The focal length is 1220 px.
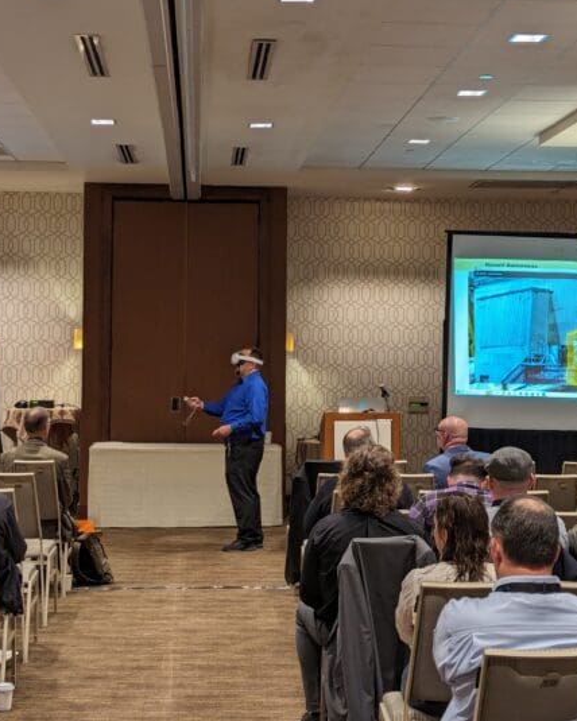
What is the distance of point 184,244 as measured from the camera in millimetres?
12619

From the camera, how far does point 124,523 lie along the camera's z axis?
37.5ft

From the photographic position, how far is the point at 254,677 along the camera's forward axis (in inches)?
251

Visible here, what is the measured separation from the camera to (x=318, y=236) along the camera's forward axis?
1395 cm

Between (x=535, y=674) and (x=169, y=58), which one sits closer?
(x=535, y=674)

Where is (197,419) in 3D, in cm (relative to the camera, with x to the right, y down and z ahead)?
(-94, 61, 1268)

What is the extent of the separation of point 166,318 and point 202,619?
5372 millimetres

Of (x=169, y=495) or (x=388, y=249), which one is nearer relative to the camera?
(x=169, y=495)

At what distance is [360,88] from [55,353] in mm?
6271

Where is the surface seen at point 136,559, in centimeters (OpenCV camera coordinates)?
(-122, 160, 983)

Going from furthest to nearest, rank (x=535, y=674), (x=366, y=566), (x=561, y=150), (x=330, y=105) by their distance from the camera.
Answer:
1. (x=561, y=150)
2. (x=330, y=105)
3. (x=366, y=566)
4. (x=535, y=674)

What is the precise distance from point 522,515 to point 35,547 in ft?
14.8

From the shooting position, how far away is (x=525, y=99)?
895 centimetres

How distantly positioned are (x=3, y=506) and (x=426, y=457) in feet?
29.3

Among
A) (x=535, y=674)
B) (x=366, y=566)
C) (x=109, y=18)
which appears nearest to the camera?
(x=535, y=674)

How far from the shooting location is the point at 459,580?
160 inches

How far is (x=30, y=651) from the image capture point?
6838mm

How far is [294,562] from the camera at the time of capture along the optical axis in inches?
322

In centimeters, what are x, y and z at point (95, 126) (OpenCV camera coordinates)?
(-147, -179, 929)

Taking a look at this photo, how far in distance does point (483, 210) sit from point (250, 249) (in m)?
3.03

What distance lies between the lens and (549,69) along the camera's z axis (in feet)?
26.2

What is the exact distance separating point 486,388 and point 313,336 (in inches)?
85.5
